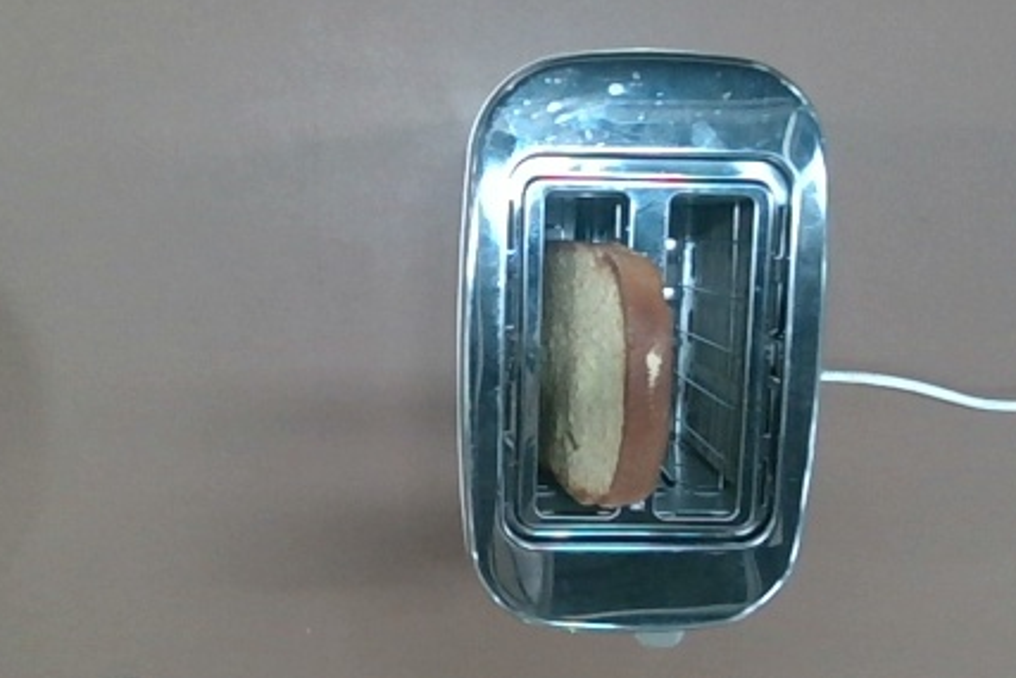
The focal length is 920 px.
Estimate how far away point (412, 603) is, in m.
0.596
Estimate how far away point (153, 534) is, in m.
0.587
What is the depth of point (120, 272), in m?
0.562
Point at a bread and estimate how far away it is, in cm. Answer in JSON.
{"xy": [607, 322], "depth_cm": 35.4}
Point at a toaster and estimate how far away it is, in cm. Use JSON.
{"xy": [686, 158], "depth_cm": 37.5}
